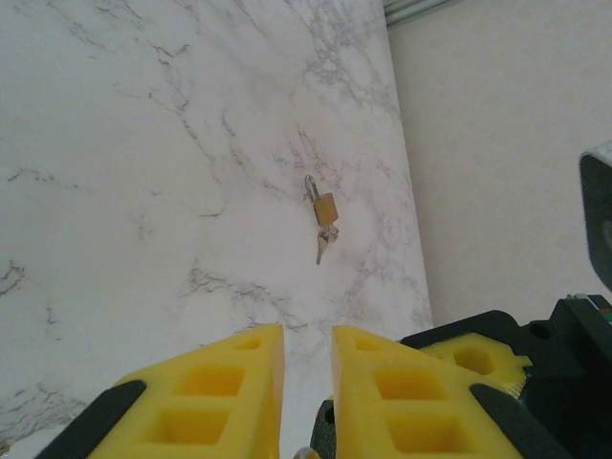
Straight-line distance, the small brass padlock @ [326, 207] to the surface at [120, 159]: 19.4 centimetres.
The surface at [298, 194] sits 31.1 centimetres from the camera.
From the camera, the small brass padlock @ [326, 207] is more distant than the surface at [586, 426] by 22.6 centimetres.
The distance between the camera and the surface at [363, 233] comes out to 43.3 centimetres.
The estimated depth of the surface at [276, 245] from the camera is 27.1 centimetres.
